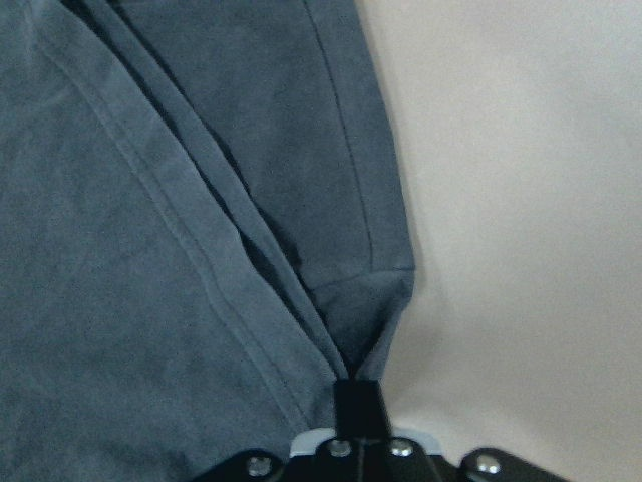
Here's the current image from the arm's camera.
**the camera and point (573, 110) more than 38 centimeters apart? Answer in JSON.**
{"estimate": false}

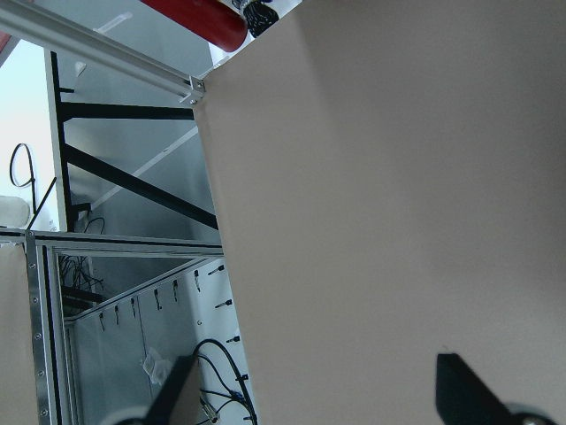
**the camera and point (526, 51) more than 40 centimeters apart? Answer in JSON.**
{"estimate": false}

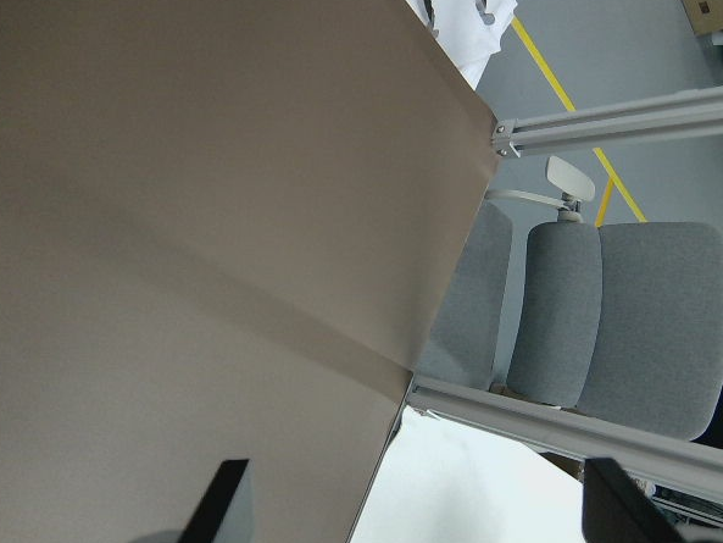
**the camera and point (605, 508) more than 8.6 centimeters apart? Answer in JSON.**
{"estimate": true}

